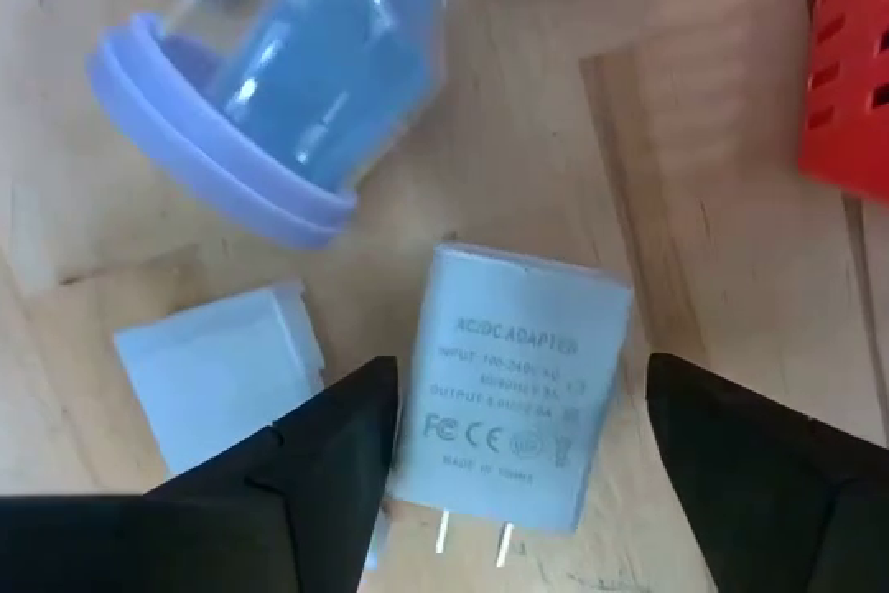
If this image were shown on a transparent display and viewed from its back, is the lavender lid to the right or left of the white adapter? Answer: Right
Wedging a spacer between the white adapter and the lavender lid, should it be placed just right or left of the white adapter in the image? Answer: Left
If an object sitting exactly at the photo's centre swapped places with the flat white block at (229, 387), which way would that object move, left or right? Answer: Left
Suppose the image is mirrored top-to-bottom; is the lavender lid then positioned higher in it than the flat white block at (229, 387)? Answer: No
